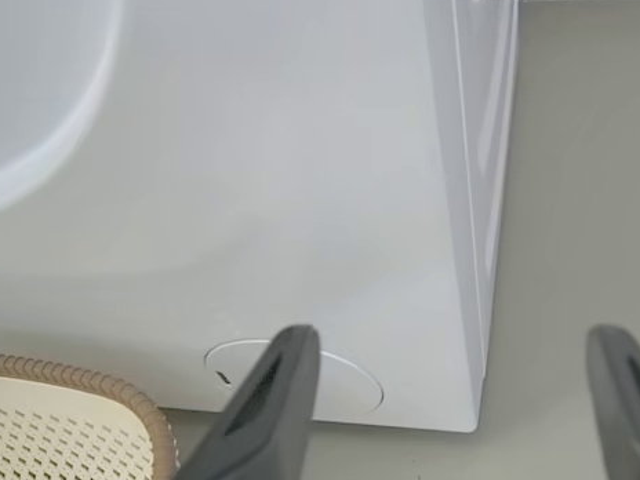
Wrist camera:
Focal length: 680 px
<question>camera to the spot at pixel <455, 182> distance pls
Answer in centimetres.</question>
<answer>The spot at pixel <455, 182> sits about 29.0 centimeters away.</answer>
<question>Checking: how far is the spot at pixel <613, 380> from the spot at pixel <175, 323>, in centimetres?</question>
<answer>About 34.2 centimeters apart.</answer>
<question>How far into the scene is the spot at pixel <109, 181>, counting from the camera, in centimetres?</question>
<answer>31.9 centimeters from the camera.</answer>
<question>From where this photo was taken, how far away is the spot at pixel <192, 257>, in centimetres?</question>
<answer>Depth: 35.2 centimeters.</answer>
<question>Between the spot at pixel <214, 260> and the spot at pixel <175, 323>, what's closest to the camera?</question>
<answer>the spot at pixel <214, 260></answer>
<question>Looking at this photo, what's the depth of the spot at pixel <88, 250>, in centimetres?</question>
<answer>I'd say 36.7 centimeters.</answer>
<question>i need the depth for the spot at pixel <613, 380>
Answer in centimetres.</question>
<answer>9.1 centimeters from the camera.</answer>
